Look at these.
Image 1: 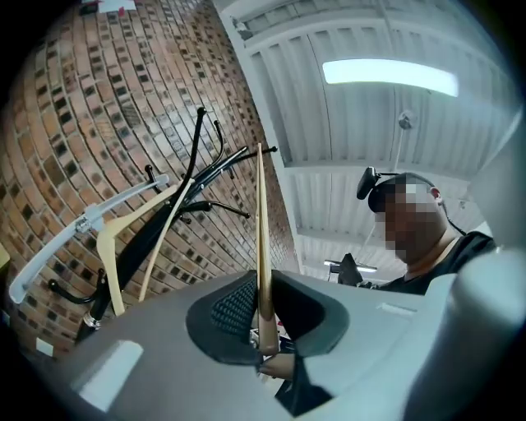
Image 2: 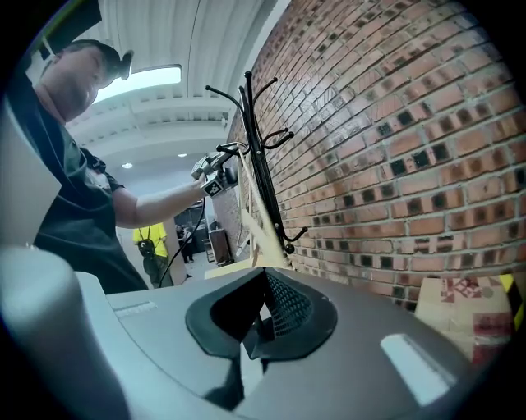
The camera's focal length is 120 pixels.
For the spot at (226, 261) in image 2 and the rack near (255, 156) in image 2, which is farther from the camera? The spot at (226, 261) in image 2
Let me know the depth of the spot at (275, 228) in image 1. 1.54 meters
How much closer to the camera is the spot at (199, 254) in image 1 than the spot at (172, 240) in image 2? 1.94 meters
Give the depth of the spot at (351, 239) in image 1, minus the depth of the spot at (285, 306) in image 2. 2.09 meters
